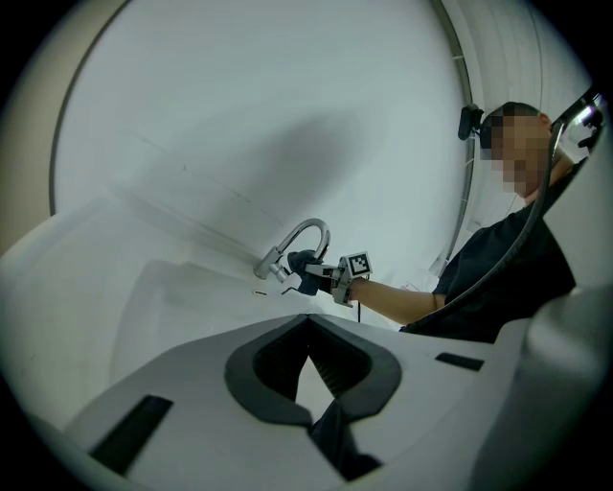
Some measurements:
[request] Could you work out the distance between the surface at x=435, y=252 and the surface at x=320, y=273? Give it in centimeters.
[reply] About 254.6 cm.
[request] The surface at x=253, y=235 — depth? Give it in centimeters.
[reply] I'd say 42.7 cm.
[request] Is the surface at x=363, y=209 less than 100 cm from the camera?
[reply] yes
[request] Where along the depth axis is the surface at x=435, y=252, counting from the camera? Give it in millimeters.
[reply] It's roughly 1898 mm from the lens.
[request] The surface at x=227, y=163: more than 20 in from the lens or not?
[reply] no
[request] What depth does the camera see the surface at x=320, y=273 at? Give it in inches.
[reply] Looks like 15.8 in.
